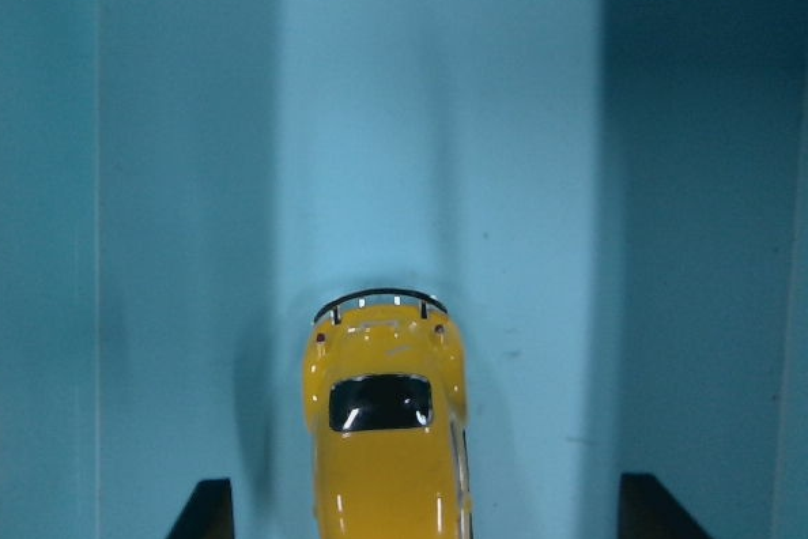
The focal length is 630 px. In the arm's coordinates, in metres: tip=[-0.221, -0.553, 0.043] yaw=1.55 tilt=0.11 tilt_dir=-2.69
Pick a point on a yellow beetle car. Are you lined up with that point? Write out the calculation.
Yellow beetle car: at (382, 364)
Spot straight below the gripper: (423, 493)
Gap right in the picture ≈ -0.011 m
Gap up in the picture ≈ 0.032 m
Picture right, in the arm's axes = (cos(yaw), sin(yaw)) = (cos(1.55), sin(1.55)) = (0.021, 1.000)
Picture up, in the arm's axes = (-sin(yaw), cos(yaw)) = (-1.000, 0.021)
Move = gap right · picture right + gap up · picture up = -0.011 · (0.021, 1.000) + 0.032 · (-1.000, 0.021) = (-0.032, -0.010) m
Goal = tip + move = (-0.221, -0.553) + (-0.032, -0.010) = (-0.253, -0.563) m
Distance to move = √((-0.032)² + (-0.010)²) = 0.034 m
Lined up (within 0.02 m)? 0.034 ≥ 0.02, so no
